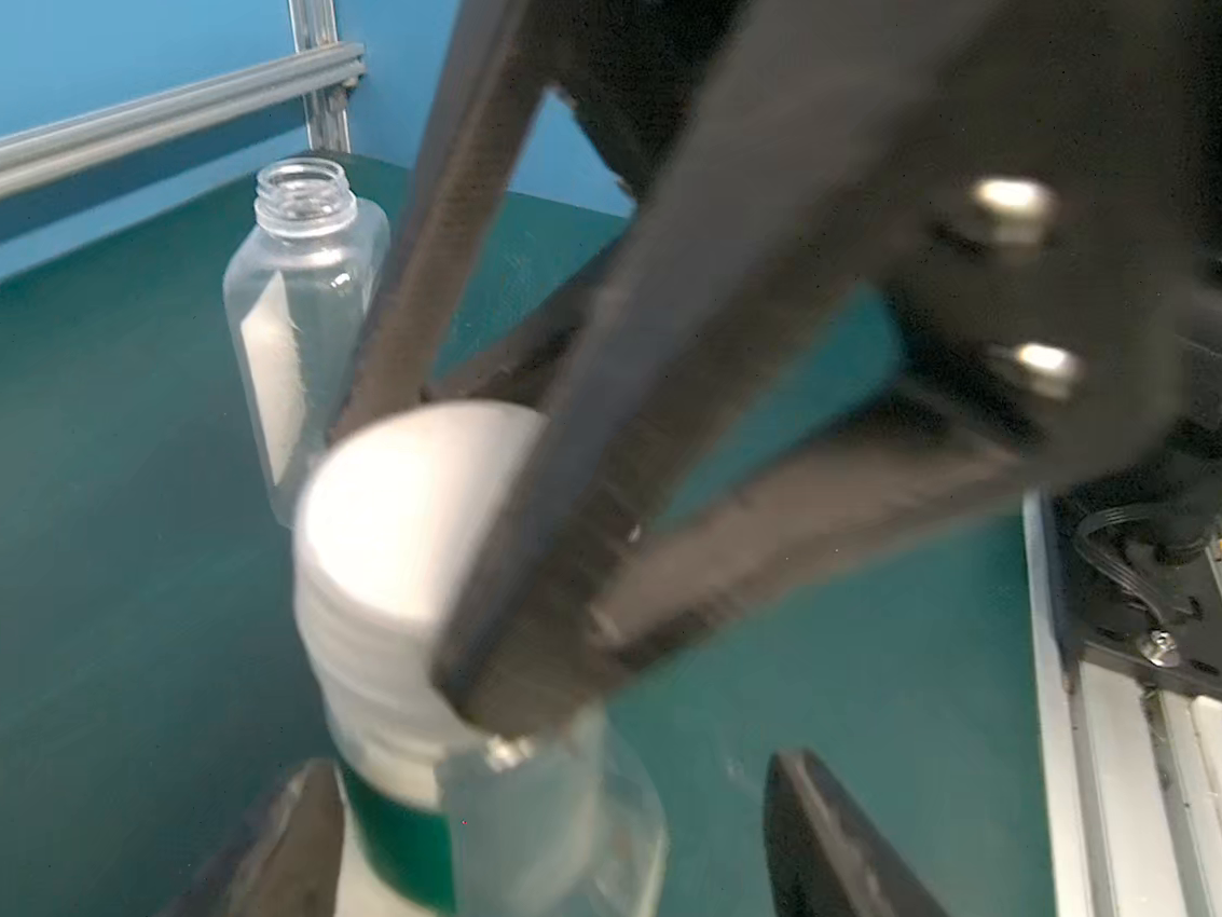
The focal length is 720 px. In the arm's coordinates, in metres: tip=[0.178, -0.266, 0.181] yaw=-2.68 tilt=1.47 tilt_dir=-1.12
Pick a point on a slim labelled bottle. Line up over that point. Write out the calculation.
Slim labelled bottle: pixel (301, 275)
Where the gripper would land: (557, 770)
Offset right in the picture ≈ -0.098 m
Offset up in the picture ≈ 0.201 m
Picture right, in the arm's axes = (cos(yaw), sin(yaw)) = (cos(-2.68), sin(-2.68)) = (-0.895, -0.445)
Picture up, in the arm's axes = (-sin(yaw), cos(yaw)) = (0.445, -0.895)
Move = offset right · picture right + offset up · picture up = -0.098 · (-0.895, -0.445) + 0.201 · (0.445, -0.895) = (0.177, -0.136) m
Target = tip + move = (0.178, -0.266) + (0.177, -0.136) = (0.355, -0.402) m
Length of the move = √(0.177² + (-0.136)²) = 0.223 m
Lined up to begin with (within 0.02 m)? 0.223 ≥ 0.02, so no
